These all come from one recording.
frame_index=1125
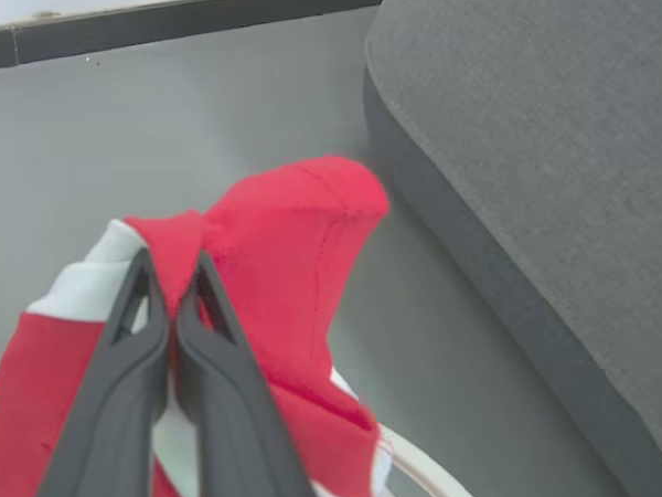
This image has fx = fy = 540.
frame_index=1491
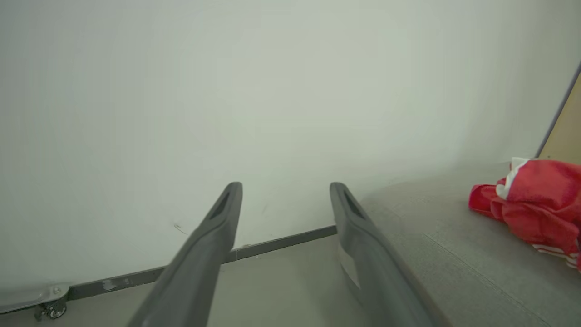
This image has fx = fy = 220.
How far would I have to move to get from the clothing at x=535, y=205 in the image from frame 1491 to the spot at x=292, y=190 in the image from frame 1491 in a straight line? That's roughly 57.3 centimeters.
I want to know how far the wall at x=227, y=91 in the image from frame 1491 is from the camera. About 55.5 centimeters from the camera.
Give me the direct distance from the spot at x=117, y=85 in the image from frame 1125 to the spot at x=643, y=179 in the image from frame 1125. Looks like 46.6 centimeters.
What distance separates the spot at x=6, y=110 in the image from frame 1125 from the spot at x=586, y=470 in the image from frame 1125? About 59.9 centimeters apart.
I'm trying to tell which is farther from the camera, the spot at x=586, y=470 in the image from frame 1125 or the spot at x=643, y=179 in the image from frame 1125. The spot at x=586, y=470 in the image from frame 1125 is the more distant one.
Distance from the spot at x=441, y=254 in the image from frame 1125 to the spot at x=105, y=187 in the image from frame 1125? 32.2 centimeters or so.
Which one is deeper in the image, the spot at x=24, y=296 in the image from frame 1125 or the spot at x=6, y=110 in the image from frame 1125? The spot at x=6, y=110 in the image from frame 1125 is the more distant one.
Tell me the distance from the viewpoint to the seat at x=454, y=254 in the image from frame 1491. I'd estimate 37.5 centimeters.
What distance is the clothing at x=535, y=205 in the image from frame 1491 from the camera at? Around 31.2 centimeters.
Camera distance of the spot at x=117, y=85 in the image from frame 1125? 54.7 centimeters, roughly.
